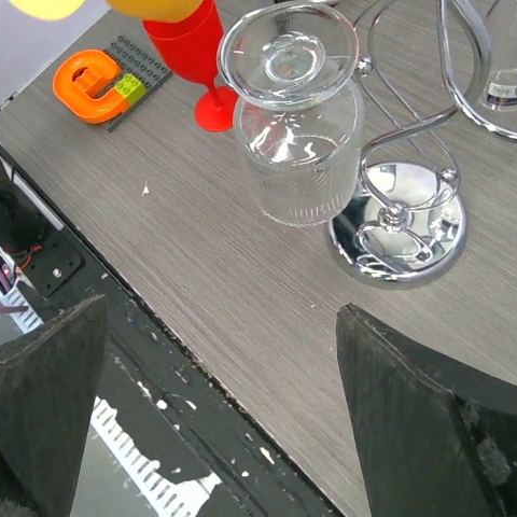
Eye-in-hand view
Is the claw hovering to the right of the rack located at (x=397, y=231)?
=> No.
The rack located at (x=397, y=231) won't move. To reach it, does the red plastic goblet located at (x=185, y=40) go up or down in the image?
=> Down.
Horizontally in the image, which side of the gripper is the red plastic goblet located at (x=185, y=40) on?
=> Left.
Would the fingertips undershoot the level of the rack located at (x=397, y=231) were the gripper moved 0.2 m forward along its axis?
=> Yes.
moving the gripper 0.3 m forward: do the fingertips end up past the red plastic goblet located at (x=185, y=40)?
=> No.
